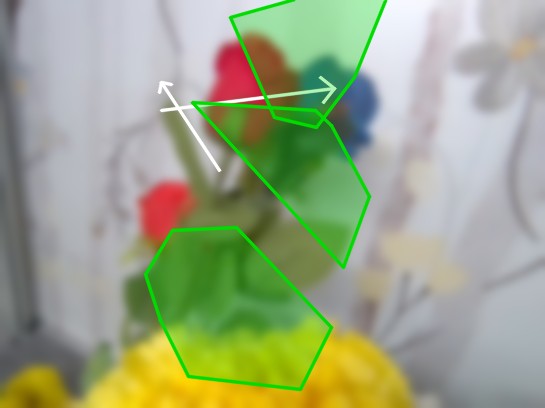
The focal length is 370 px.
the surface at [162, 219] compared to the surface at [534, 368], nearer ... The surface at [162, 219]
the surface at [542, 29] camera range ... 31 centimetres
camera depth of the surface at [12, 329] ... 61 centimetres
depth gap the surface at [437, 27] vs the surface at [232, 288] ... 11 centimetres
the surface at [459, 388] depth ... 39 centimetres
